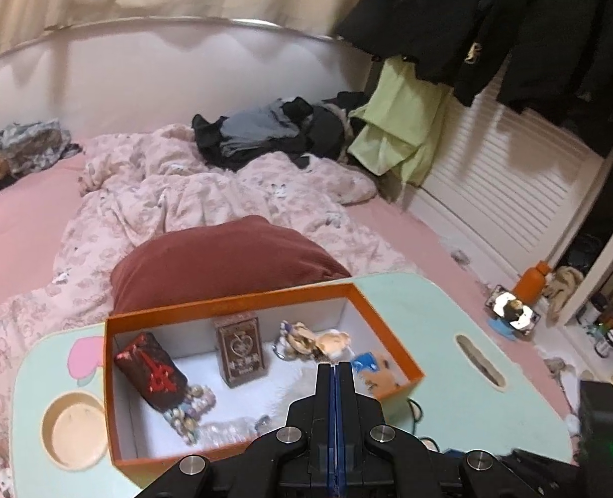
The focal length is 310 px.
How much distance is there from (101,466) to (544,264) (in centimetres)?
97.1

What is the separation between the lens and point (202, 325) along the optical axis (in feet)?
0.858

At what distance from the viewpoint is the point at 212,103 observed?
1211 millimetres

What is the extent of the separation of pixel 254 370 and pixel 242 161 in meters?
0.896

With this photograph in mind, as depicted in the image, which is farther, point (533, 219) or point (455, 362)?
point (533, 219)

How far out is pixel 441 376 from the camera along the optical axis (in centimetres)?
30.8

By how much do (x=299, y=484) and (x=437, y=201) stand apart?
3.773 ft

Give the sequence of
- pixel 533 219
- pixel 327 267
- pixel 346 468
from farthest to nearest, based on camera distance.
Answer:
pixel 533 219 > pixel 327 267 > pixel 346 468

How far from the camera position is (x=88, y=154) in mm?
869

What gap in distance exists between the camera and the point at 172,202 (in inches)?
24.64

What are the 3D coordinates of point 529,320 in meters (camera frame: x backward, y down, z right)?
(-0.662, 0.173, 0.600)

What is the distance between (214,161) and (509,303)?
3.328 feet

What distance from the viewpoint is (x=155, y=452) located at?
0.612ft

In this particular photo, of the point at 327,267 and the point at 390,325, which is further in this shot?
the point at 327,267

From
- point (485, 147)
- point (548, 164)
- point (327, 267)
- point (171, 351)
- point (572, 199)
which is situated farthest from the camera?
point (485, 147)

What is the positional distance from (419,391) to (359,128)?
3.740 feet

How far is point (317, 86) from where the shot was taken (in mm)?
1330

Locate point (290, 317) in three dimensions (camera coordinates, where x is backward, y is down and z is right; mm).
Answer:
(-299, 66, -16)

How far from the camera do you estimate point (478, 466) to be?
52 mm

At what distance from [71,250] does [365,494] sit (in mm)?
712

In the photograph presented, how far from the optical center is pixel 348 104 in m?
1.257

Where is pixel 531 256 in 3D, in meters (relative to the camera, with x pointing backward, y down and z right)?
(-0.741, -0.001, 0.657)

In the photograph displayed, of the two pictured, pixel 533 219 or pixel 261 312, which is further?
pixel 533 219
